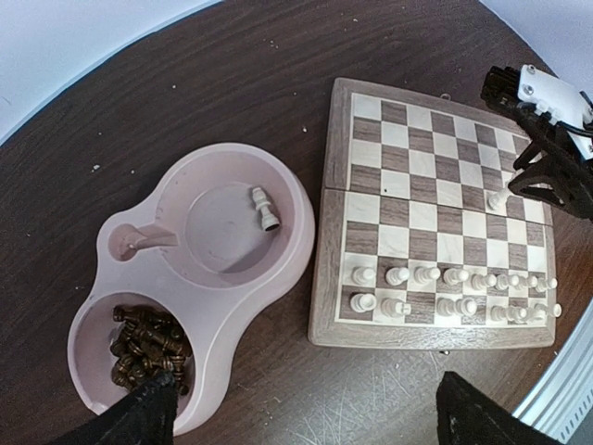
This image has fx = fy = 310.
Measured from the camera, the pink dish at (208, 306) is 23.4 centimetres away.
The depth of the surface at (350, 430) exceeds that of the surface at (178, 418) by 5.1 centimetres.
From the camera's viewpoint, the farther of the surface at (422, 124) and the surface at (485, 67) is the surface at (485, 67).
